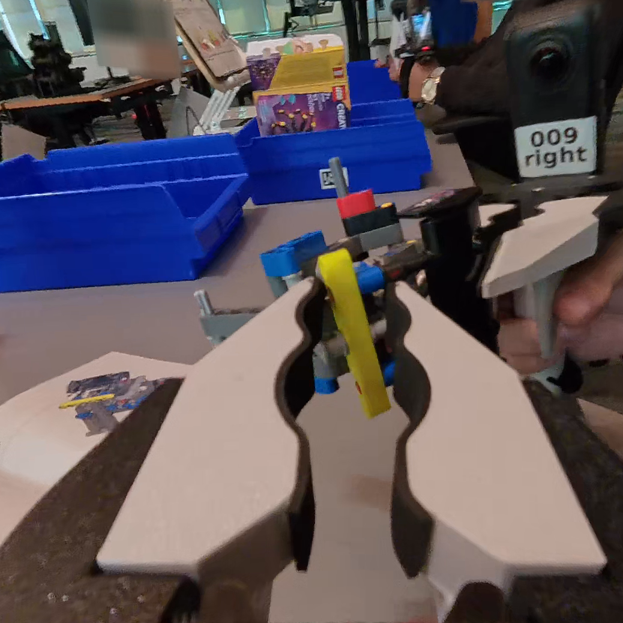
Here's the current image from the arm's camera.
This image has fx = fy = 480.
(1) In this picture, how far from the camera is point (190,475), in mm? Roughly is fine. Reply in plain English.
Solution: Roughly 77 millimeters from the viewpoint.
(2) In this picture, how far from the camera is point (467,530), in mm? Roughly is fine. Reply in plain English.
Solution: Roughly 64 millimeters from the viewpoint.
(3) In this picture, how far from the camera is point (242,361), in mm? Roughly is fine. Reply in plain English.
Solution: Roughly 102 millimeters from the viewpoint.
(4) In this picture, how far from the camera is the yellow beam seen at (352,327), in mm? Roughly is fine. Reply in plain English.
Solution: Roughly 141 millimeters from the viewpoint.
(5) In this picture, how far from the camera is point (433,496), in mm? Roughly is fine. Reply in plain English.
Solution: Roughly 70 millimeters from the viewpoint.
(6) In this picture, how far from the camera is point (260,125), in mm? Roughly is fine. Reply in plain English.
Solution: Roughly 757 millimeters from the viewpoint.
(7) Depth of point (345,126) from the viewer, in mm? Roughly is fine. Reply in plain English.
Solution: Close to 751 millimeters.
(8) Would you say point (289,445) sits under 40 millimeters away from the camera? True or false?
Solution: false
